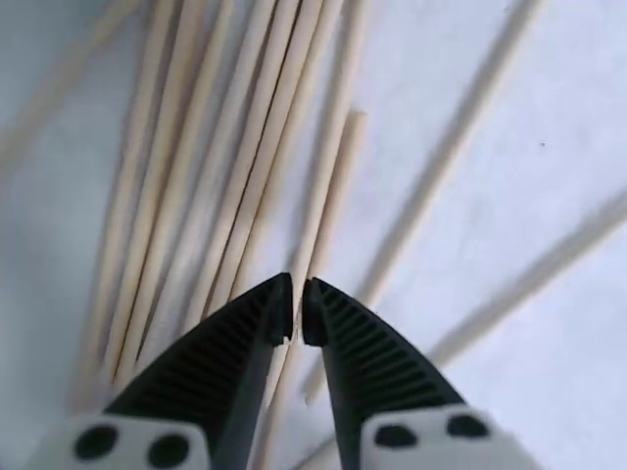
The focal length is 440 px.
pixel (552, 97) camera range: 5 in
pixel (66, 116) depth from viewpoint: 6 in
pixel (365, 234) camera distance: 6 in
